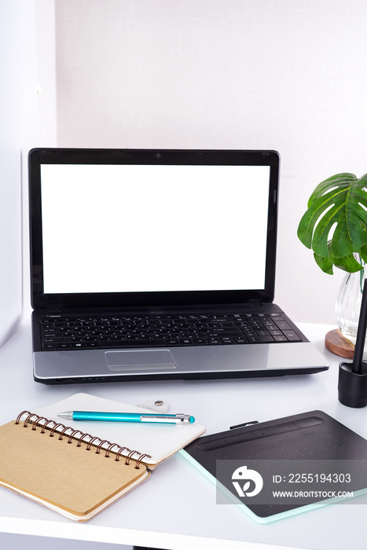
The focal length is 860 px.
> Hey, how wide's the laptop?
34.6 centimeters
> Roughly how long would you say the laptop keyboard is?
33.8 centimeters
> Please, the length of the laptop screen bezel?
35.4 centimeters
